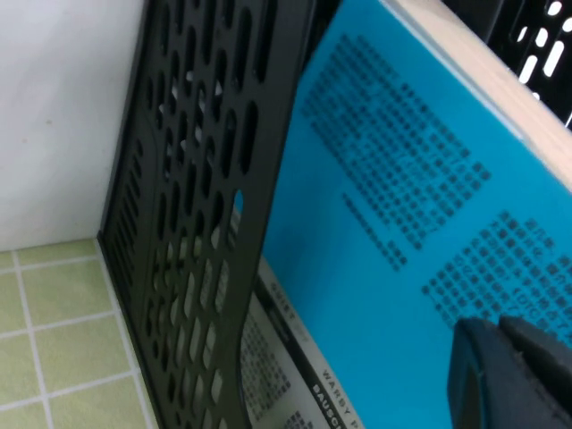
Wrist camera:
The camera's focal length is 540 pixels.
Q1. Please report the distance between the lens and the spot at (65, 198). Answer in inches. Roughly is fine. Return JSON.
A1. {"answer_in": 14}

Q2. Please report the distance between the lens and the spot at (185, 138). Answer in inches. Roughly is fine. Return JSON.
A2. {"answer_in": 10}

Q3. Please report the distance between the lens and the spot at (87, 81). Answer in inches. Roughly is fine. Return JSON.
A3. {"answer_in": 11}

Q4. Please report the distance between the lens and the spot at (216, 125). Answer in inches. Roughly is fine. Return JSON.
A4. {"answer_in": 8}

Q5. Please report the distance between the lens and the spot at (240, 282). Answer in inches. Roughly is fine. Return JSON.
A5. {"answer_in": 8}

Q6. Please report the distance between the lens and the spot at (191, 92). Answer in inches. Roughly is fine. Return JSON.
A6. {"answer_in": 9}

